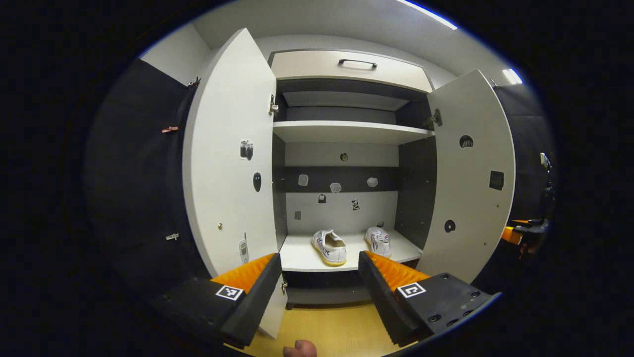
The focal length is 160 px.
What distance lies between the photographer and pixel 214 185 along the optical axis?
6.18 inches

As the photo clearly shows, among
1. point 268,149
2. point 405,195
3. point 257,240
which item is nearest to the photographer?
point 257,240

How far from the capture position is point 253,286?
0.079m

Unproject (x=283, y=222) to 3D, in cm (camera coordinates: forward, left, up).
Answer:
(58.4, 13.0, -18.4)

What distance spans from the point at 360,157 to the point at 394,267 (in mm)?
584

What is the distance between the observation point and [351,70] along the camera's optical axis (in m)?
0.354

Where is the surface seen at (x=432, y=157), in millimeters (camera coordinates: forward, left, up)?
(397, -360, 80)

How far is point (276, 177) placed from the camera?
1.644 ft

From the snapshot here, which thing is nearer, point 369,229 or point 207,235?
point 207,235

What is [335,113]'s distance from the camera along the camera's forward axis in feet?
2.084

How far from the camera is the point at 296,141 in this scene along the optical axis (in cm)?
60.1

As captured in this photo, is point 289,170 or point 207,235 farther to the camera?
point 289,170

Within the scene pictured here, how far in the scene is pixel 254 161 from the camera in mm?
275

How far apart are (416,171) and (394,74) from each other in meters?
0.389

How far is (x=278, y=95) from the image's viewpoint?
416 mm

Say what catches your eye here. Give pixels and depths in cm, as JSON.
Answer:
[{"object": "top drawer", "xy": [346, 67], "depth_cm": 35.4}]

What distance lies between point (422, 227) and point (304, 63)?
71.6cm

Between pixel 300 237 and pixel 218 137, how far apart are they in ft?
1.863
